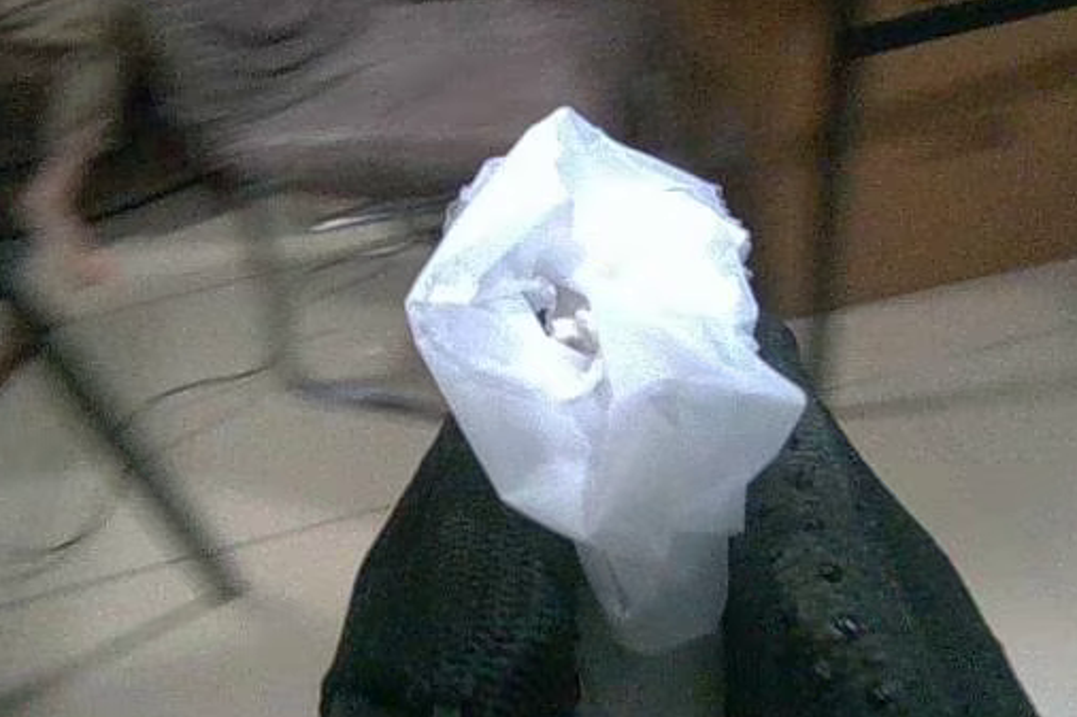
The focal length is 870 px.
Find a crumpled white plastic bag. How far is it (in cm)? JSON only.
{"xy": [594, 360], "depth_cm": 6.5}
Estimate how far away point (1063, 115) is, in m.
0.975
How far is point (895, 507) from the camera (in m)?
0.064
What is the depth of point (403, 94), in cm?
90.4
